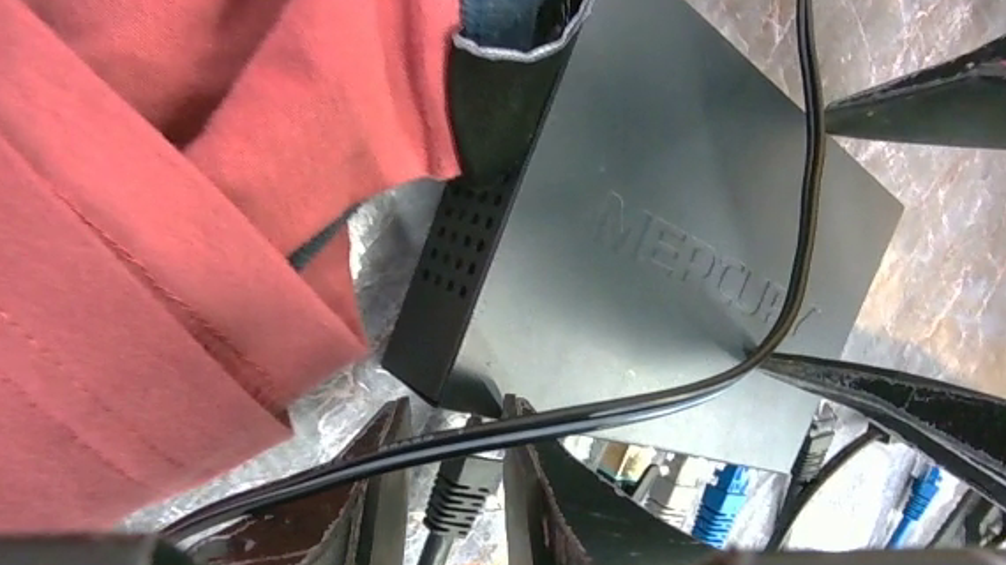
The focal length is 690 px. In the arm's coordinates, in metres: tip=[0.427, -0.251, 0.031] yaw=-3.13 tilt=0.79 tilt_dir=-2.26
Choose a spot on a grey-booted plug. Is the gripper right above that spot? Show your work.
Grey-booted plug: pixel (466, 491)
Where the gripper would land: (453, 412)
Error right in the image: about 0.007 m
Error up in the image: about -0.025 m
Image right, in the arm's axes = (cos(yaw), sin(yaw)) = (cos(-3.13), sin(-3.13)) = (-1.000, -0.012)
Image up, in the arm's axes = (-sin(yaw), cos(yaw)) = (0.012, -1.000)
Move = error right * image right + error up * image up = 0.007 * (-1.000, -0.012) + (-0.025) * (0.012, -1.000) = (-0.007, 0.025) m
Target = tip + move = (0.427, -0.251) + (-0.007, 0.025) = (0.420, -0.226) m
Length of the move = sqrt((-0.007)^2 + 0.025^2) = 0.026 m
Lined up (within 0.02 m)? 0.026 >= 0.02, so no
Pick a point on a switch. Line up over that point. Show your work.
Switch: pixel (664, 235)
Where the gripper would land: (453, 412)
Error right in the image: about 0.057 m
Error up in the image: about 0.032 m
Image right, in the arm's axes = (cos(yaw), sin(yaw)) = (cos(-3.13), sin(-3.13)) = (-1.000, -0.012)
Image up, in the arm's axes = (-sin(yaw), cos(yaw)) = (0.012, -1.000)
Move = error right * image right + error up * image up = 0.057 * (-1.000, -0.012) + 0.032 * (0.012, -1.000) = (-0.057, -0.033) m
Target = tip + move = (0.427, -0.251) + (-0.057, -0.033) = (0.370, -0.284) m
Length of the move = sqrt((-0.057)^2 + (-0.033)^2) = 0.066 m
Already lined up (within 0.02 m)? 0.066 >= 0.02, so no
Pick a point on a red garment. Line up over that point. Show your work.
Red garment: pixel (117, 200)
Where the gripper would land: (453, 412)
Error right in the image: about -0.060 m
Error up in the image: about 0.051 m
Image right, in the arm's axes = (cos(yaw), sin(yaw)) = (cos(-3.13), sin(-3.13)) = (-1.000, -0.012)
Image up, in the arm's axes = (-sin(yaw), cos(yaw)) = (0.012, -1.000)
Move = error right * image right + error up * image up = -0.060 * (-1.000, -0.012) + 0.051 * (0.012, -1.000) = (0.061, -0.050) m
Target = tip + move = (0.427, -0.251) + (0.061, -0.050) = (0.488, -0.301) m
Length of the move = sqrt(0.061^2 + (-0.050)^2) = 0.079 m
Already lined up (within 0.02 m)? 0.079 >= 0.02, so no
